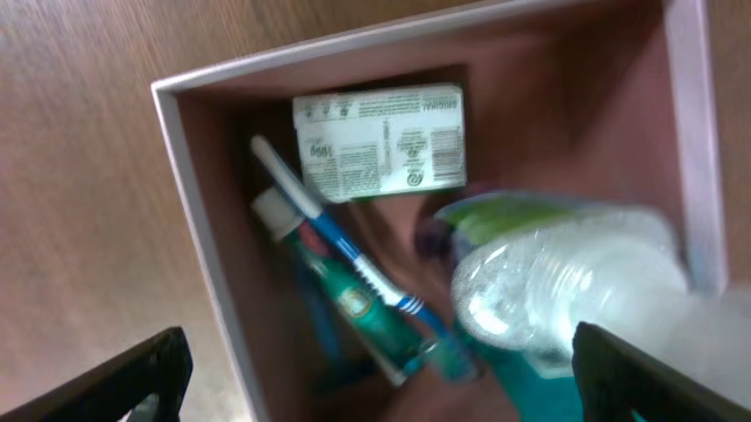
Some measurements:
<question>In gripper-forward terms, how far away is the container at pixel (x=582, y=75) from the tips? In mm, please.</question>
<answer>about 144 mm</answer>
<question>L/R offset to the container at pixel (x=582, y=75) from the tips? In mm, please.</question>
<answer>right 113 mm</answer>
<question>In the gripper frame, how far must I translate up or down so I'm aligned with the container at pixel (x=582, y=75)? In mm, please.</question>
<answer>up 52 mm</answer>
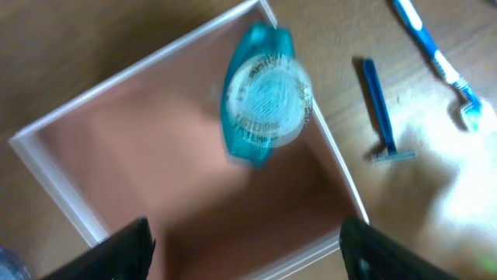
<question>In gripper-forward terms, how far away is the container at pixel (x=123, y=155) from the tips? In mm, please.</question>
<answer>about 164 mm</answer>
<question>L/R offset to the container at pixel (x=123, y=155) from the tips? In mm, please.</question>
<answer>left 136 mm</answer>
